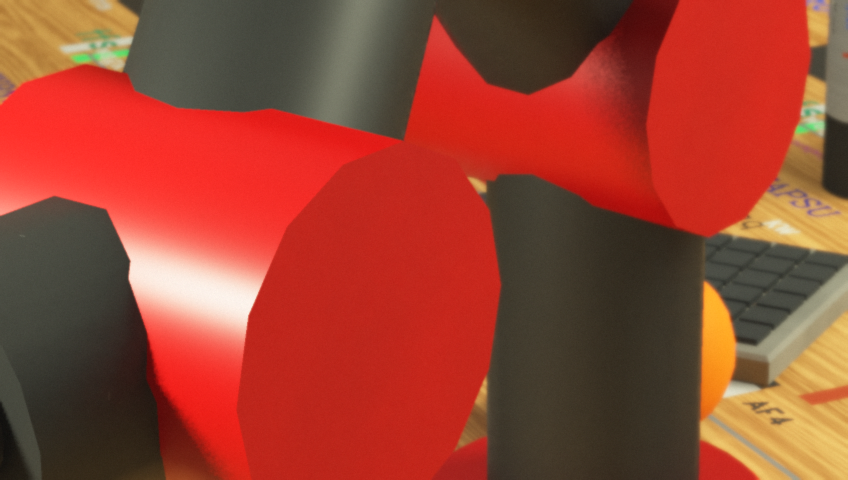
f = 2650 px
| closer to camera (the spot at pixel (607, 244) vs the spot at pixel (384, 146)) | spot at pixel (384, 146) |
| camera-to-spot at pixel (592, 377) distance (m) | 0.876 |
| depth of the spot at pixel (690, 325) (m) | 0.887 |
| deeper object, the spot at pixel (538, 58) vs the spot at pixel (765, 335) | spot at pixel (765, 335) |
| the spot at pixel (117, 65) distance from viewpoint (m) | 1.542 |
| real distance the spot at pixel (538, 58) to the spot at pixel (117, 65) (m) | 0.755 |
